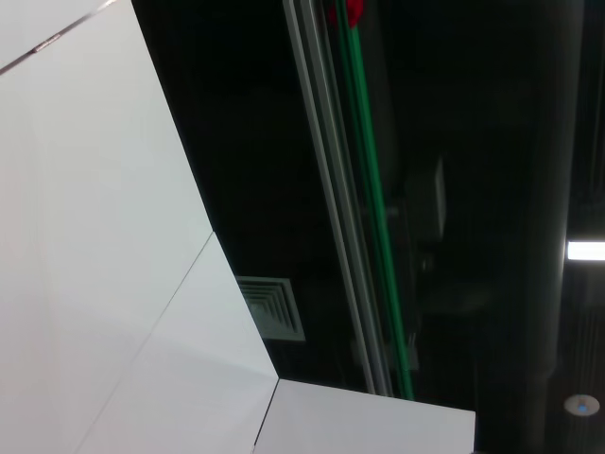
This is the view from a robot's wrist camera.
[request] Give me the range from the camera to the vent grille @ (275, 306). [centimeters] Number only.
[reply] 340.8
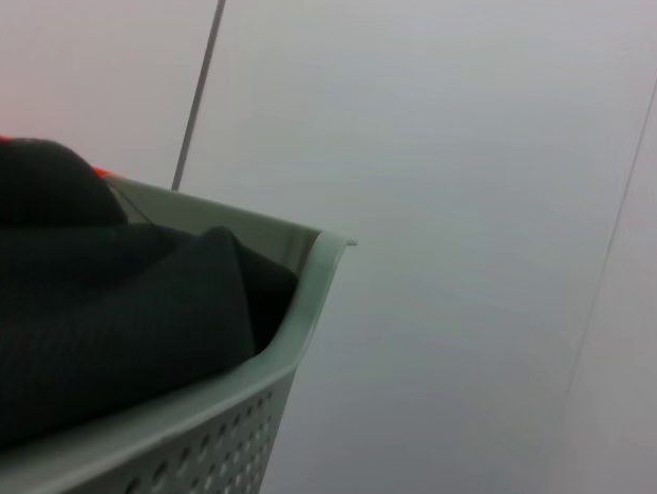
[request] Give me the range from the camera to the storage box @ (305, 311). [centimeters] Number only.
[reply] 19.8
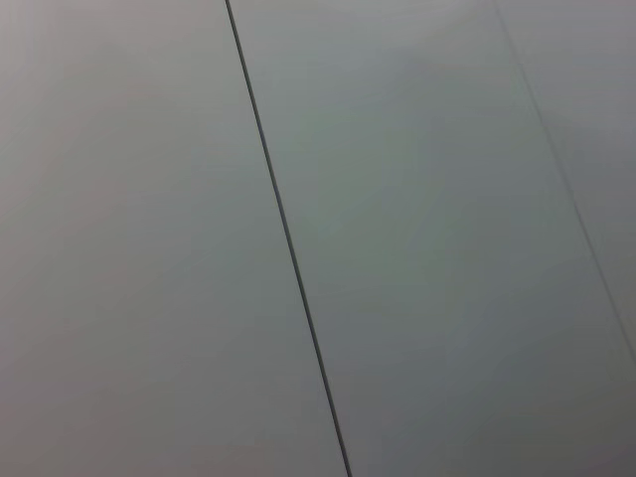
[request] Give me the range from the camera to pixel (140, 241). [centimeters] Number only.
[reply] 62.2
